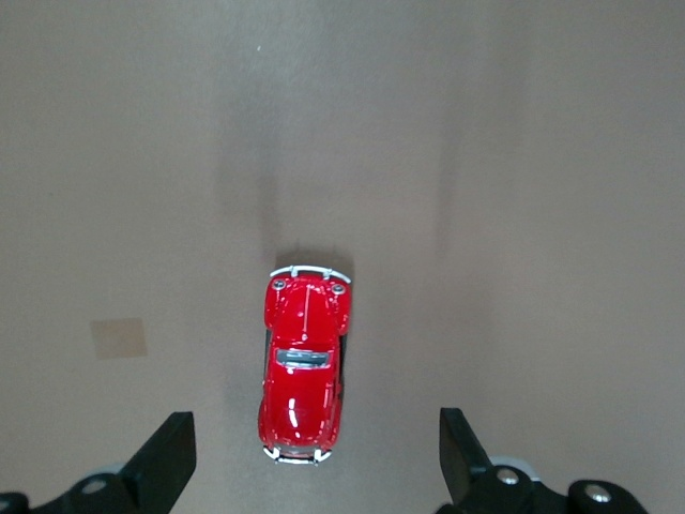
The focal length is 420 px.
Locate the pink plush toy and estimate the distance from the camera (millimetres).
The camera can't see the pink plush toy from here.
What is the distance between the camera and the point at 466,488?
114 mm
What depth would a depth sensor at the camera report for the point at 268,210?
224 mm
